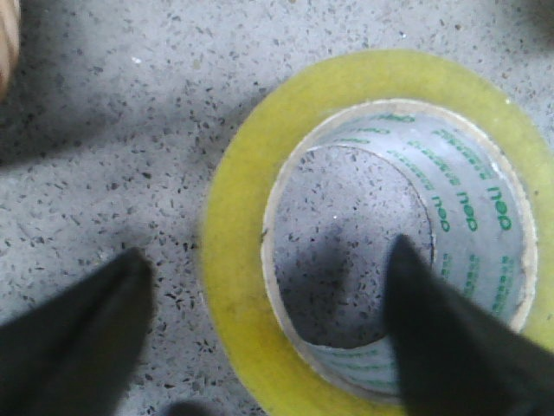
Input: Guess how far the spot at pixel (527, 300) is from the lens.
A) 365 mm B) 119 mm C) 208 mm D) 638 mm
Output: B)
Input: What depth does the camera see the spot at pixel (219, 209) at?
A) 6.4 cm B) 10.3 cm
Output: B)
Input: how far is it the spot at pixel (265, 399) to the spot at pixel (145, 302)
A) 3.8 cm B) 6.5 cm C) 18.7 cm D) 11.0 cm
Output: A)
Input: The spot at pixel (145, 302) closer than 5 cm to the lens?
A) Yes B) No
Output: B)
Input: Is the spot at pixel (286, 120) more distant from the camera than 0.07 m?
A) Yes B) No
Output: A)
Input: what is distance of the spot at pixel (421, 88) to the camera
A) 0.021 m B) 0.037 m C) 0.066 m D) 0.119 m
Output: D)
